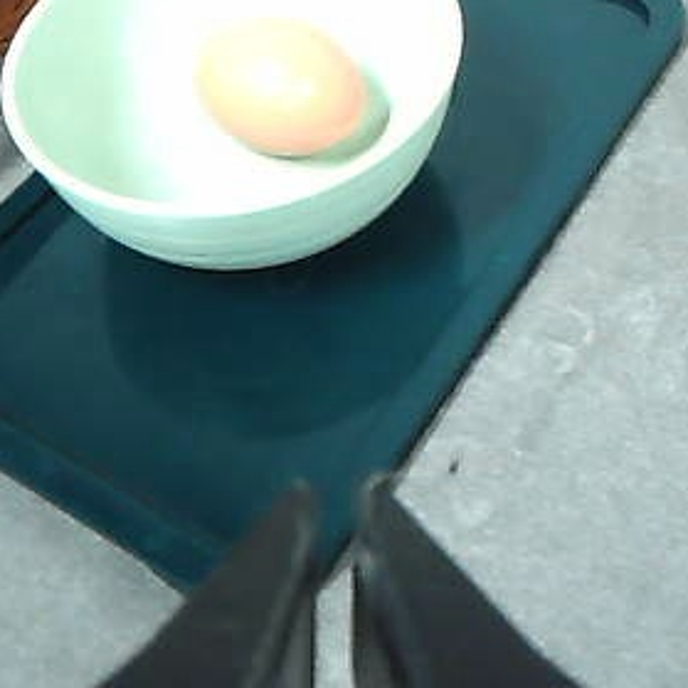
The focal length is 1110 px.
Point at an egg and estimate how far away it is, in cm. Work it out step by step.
Pixel: (284, 90)
Edges: (195, 83), (372, 91)
Span in the image = √((372 − 195)² + (91 − 83)²) = 177 px
Physical span ≈ 5.7 cm
Distance from the camera = focal length × physical span ÷ span in the image = 1110 × 5.7 ÷ 177 = 35.7 cm
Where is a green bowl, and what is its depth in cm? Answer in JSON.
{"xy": [139, 146], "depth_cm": 36.1}
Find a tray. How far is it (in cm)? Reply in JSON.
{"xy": [262, 376], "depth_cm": 32.1}
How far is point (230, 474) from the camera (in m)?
0.302
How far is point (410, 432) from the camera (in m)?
0.301
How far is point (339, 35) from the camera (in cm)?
36.2
